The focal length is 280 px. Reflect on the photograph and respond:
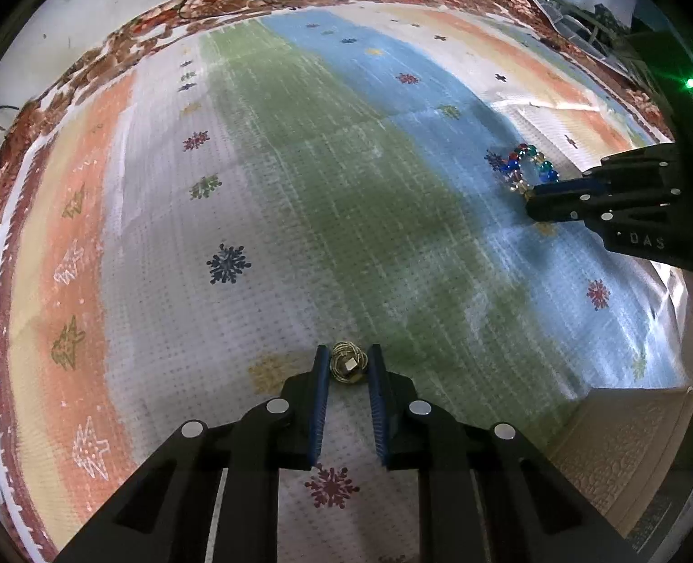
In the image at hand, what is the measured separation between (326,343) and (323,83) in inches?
8.41

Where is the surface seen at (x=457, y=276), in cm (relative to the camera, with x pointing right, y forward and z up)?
(5.6, 13.3, 0.3)

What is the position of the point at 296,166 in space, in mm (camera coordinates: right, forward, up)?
(-30, 156, 70)

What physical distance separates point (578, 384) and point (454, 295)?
0.093 meters

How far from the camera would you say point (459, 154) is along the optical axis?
16.5cm

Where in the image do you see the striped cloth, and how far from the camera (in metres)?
[298, 216], 0.143 metres

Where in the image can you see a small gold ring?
(348,363)

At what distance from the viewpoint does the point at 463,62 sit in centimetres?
23.3

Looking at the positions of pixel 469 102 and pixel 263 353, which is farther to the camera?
pixel 469 102

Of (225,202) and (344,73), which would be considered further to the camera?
(344,73)

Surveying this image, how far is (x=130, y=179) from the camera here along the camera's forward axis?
157 mm

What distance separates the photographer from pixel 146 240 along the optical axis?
0.136 metres

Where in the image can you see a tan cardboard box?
(624, 447)

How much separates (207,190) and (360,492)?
18.1 centimetres

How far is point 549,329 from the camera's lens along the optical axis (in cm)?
12.2

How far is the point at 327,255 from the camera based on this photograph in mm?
135

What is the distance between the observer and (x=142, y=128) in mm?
183

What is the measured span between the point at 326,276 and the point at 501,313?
0.091m

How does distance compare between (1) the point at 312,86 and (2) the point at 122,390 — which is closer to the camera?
(2) the point at 122,390

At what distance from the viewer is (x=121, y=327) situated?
11.6 cm
